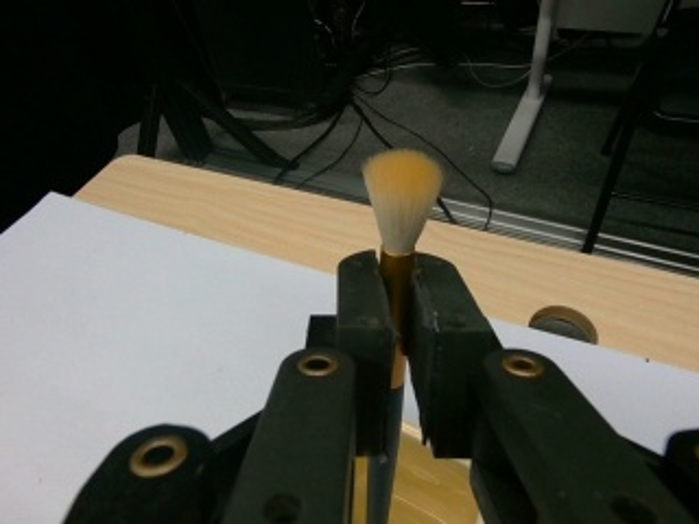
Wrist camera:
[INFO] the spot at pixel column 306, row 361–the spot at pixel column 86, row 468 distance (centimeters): 33.4
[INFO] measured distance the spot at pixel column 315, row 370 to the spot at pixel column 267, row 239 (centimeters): 41.1
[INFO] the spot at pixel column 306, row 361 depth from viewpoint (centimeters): 7.2
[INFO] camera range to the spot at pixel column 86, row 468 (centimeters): 32.6
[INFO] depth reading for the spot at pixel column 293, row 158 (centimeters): 161.8
